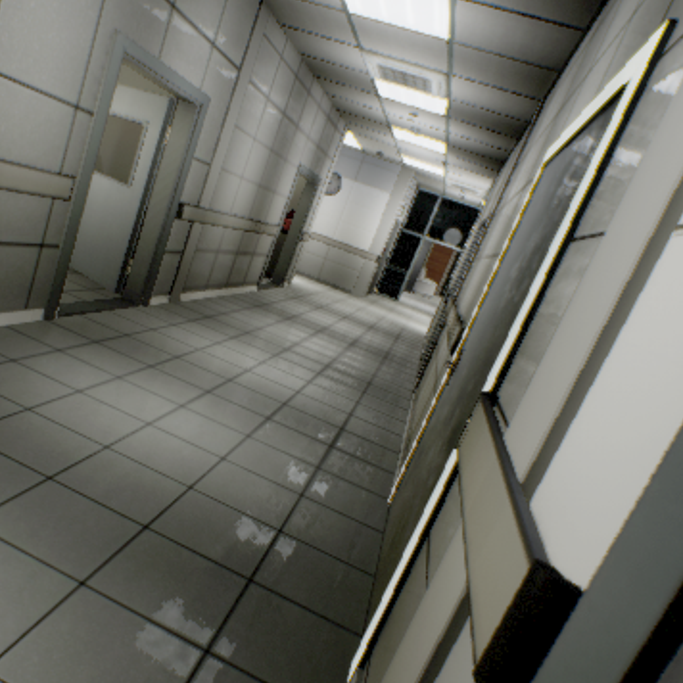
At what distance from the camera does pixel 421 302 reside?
2302cm

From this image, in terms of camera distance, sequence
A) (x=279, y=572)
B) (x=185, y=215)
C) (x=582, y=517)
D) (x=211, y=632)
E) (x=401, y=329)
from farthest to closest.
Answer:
(x=401, y=329)
(x=185, y=215)
(x=279, y=572)
(x=211, y=632)
(x=582, y=517)

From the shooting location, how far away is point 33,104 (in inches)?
147

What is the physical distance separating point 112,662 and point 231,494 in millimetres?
1383

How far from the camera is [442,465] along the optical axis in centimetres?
228

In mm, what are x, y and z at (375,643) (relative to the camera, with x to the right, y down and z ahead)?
(104, 1024, 2058)

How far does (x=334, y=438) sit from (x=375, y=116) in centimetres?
730

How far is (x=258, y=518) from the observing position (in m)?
2.98

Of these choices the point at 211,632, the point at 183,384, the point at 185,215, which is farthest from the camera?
the point at 185,215

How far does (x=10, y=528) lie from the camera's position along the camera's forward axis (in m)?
2.12

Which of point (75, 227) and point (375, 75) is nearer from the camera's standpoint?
point (75, 227)

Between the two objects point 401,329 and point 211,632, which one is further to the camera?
point 401,329

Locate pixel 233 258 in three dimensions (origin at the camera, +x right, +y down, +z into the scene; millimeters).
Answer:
(-1586, -1176, 8696)

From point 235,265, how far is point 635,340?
27.1ft

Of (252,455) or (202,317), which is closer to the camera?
(252,455)

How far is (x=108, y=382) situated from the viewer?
390cm

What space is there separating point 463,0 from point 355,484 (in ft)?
12.1

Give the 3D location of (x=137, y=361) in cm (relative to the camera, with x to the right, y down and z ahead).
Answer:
(-158, 16, 454)

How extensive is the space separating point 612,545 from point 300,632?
1889mm

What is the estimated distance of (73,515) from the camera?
2368 millimetres

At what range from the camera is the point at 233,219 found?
7.96 meters

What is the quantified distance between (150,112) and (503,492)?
6.02m

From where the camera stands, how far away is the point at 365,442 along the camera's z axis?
190 inches
